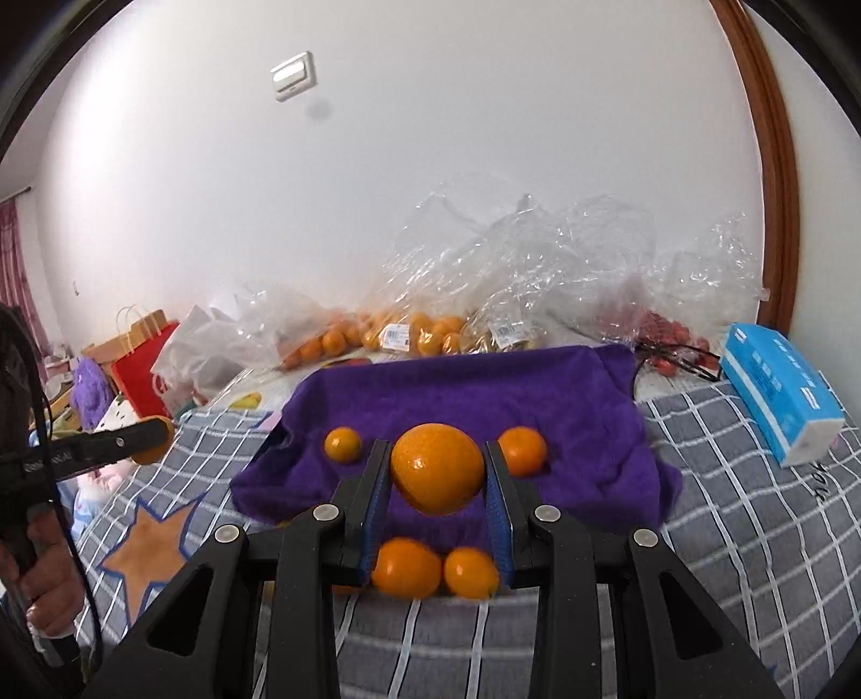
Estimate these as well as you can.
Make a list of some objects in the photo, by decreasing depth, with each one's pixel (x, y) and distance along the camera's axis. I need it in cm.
clear plastic bag: [603, 293]; 32.4 cm
purple towel: [602, 470]; 22.4 cm

